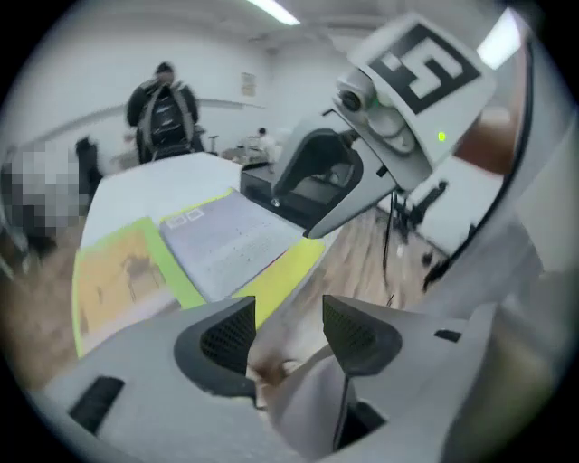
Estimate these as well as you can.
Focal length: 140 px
(1) Distance of pixel (193, 187) relative to pixel (299, 108)? (in m)
Solution: 3.56 metres.
(2) how far is pixel (221, 149) from pixel (282, 129) in real life
(in m)
Solution: 1.62 metres.
(3) Pixel (221, 149) is it farther from camera than pixel (257, 286)? (yes/no)
Solution: Yes.
(4) Depth reading at pixel (383, 225)? (in m)
Solution: 2.24 metres.
